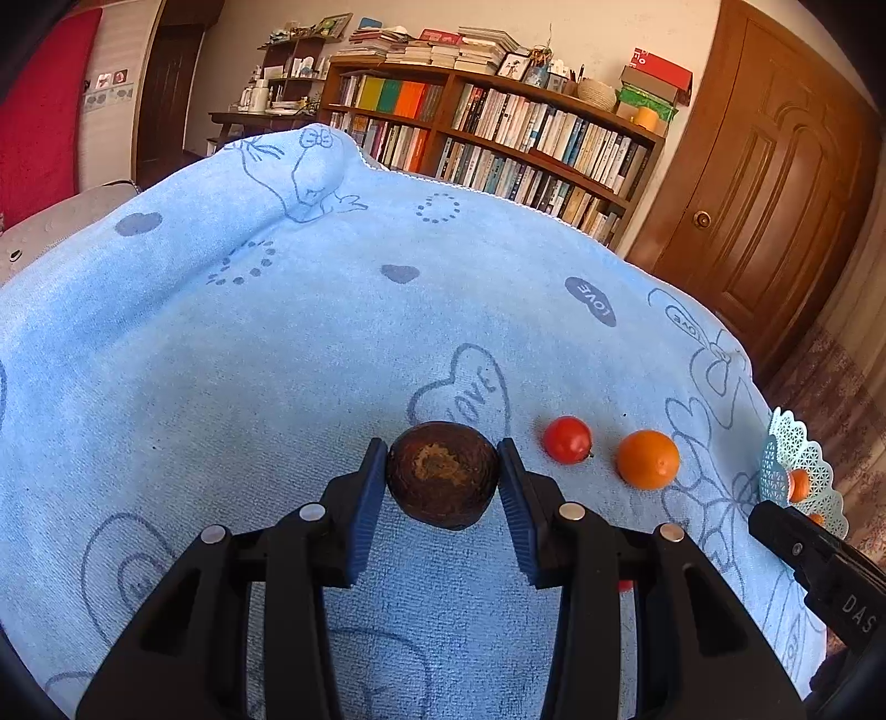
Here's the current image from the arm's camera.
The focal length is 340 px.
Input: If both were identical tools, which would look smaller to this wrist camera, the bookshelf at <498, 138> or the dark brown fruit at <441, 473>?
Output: The bookshelf
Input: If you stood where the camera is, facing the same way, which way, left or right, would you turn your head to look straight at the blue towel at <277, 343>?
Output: Left
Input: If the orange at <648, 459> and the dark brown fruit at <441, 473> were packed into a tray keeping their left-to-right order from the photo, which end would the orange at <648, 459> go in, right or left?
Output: Right
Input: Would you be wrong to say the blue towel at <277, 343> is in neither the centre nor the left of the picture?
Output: Yes
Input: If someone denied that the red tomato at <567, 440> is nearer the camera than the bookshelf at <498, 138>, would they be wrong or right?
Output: Wrong
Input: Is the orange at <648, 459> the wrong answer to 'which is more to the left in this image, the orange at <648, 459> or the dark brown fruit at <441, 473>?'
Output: Yes
